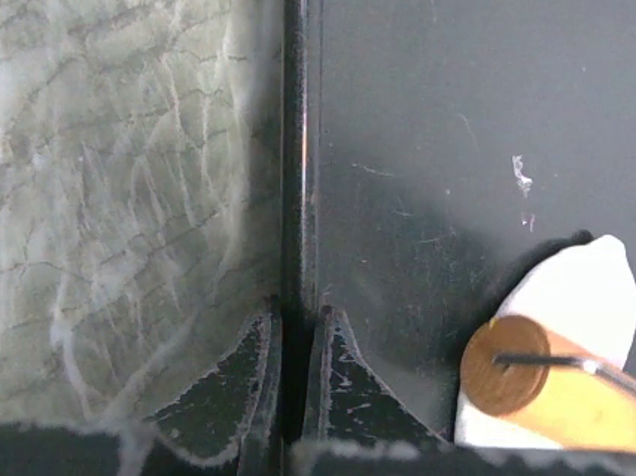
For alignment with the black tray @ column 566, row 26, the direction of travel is right.
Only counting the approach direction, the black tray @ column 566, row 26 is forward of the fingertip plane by 0.095 m.
